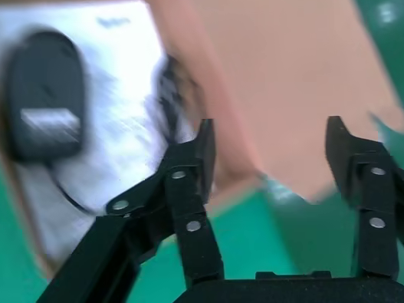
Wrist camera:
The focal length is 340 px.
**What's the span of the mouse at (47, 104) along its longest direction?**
0.113 m

